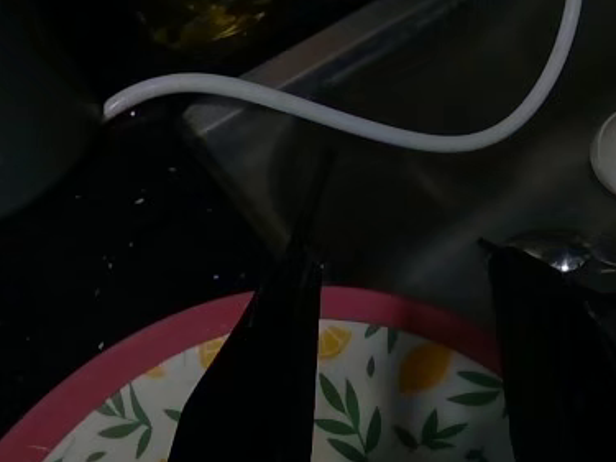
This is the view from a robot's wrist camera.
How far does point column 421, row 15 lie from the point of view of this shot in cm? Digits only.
39.8
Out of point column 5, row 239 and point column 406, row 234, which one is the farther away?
point column 406, row 234
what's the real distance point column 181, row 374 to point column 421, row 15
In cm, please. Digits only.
27.5
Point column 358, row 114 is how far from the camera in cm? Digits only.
40.7
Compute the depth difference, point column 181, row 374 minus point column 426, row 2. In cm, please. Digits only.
-17.4
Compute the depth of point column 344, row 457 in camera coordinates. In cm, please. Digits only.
19.8
